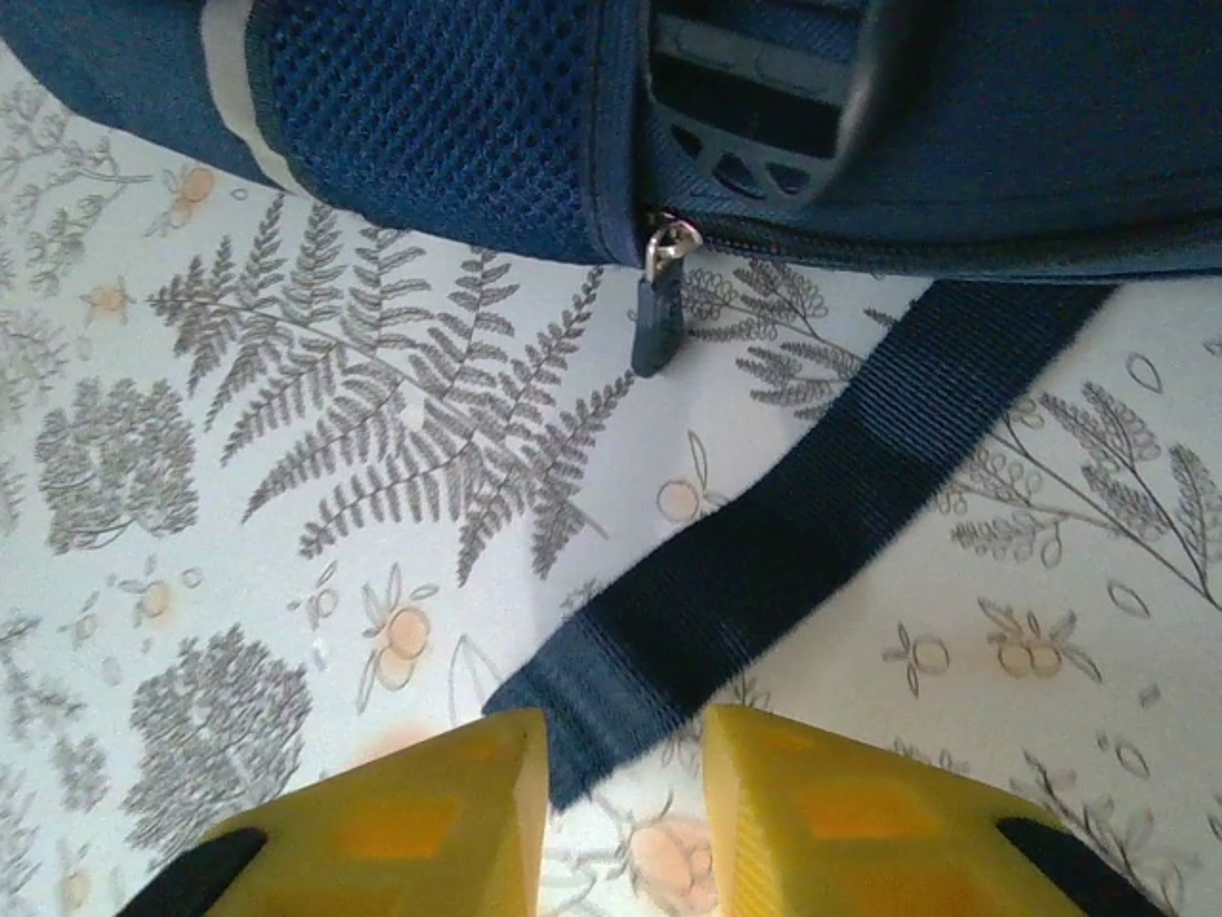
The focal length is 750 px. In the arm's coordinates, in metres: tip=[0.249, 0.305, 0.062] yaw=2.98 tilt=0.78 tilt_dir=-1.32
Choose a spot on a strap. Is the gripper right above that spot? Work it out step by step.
Strap: at (802, 516)
Where the gripper would land: (718, 715)
Gap right in the image ≈ 0.018 m
Gap up in the image ≈ 0.034 m
Image right, in the arm's axes = (cos(yaw), sin(yaw)) = (cos(2.98), sin(2.98)) = (-0.987, 0.161)
Image up, in the arm's axes = (-sin(yaw), cos(yaw)) = (-0.161, -0.987)
Move = gap right * image right + gap up * image up = 0.018 * (-0.987, 0.161) + 0.034 * (-0.161, -0.987) = (-0.023, -0.031) m
Goal = tip + move = (0.249, 0.305) + (-0.023, -0.031) = (0.226, 0.274) m
Length of the move = sqrt((-0.023)^2 + (-0.031)^2) = 0.039 m
Lined up (within 0.02 m)? 0.039 >= 0.02, so no
